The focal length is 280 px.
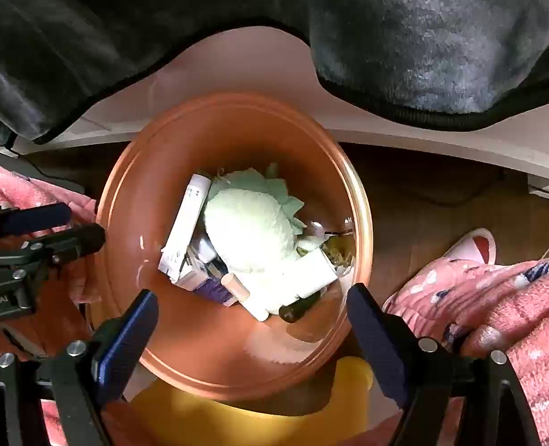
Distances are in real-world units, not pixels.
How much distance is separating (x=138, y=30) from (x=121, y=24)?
1.3 cm

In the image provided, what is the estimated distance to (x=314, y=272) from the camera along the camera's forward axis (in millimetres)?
287

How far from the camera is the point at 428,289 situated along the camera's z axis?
266 mm

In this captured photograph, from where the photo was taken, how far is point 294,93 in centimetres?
22.7

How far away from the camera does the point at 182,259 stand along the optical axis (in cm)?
27.1

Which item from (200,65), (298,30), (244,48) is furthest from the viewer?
(200,65)

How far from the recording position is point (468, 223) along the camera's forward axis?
36.2cm

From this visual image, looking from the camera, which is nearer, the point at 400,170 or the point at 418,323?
the point at 418,323

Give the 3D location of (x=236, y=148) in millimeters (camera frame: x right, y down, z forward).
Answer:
(-38, -76, 272)

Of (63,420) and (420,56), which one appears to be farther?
(420,56)

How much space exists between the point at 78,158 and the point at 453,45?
74.9 centimetres

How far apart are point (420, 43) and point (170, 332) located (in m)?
0.282

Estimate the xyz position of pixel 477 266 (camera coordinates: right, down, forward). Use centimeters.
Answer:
(21.7, 4.7, 23.4)

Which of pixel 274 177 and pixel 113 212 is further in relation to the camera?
pixel 274 177

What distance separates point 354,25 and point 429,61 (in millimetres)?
29

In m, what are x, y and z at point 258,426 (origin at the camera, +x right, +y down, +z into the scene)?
(-0.012, 0.201, 0.218)

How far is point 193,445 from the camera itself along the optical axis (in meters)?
0.183

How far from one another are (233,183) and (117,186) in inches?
4.59

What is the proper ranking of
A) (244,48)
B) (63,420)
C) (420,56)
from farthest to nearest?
(244,48) > (420,56) > (63,420)

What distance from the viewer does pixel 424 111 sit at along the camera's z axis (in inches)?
3.66

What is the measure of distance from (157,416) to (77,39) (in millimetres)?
325

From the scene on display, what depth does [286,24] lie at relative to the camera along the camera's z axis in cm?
12.4

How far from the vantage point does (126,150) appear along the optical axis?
0.689ft
